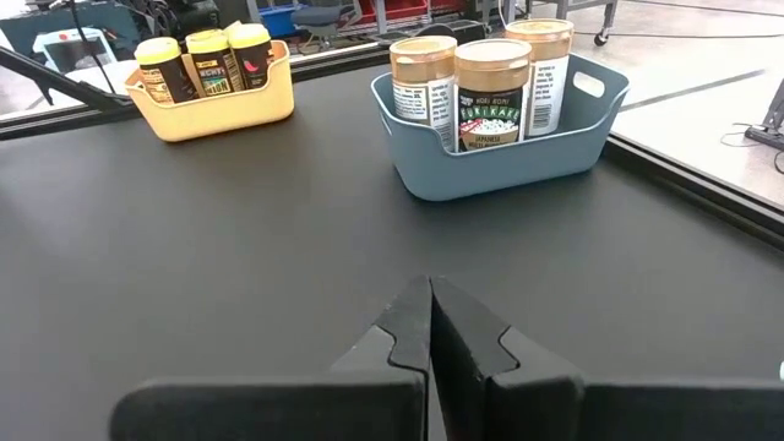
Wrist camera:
Suppose a lens blur is added that grows stronger with distance from the camera. Which of the yellow lid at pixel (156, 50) or the spice jar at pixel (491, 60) would be less blurred?
=> the spice jar
If this photo were mirrored horizontally, which would appear on the right, the spice jar or the yellow lid?
=> the yellow lid
Picture this frame reflected across its vertical center line. On which side of the spice jar, left or right, does the yellow lid land?
=> right
A robot ignoring depth compares the image sizes of the spice jar and the yellow lid. Would it underestimate or overestimate the true size of the spice jar relative to the yellow lid?
=> overestimate
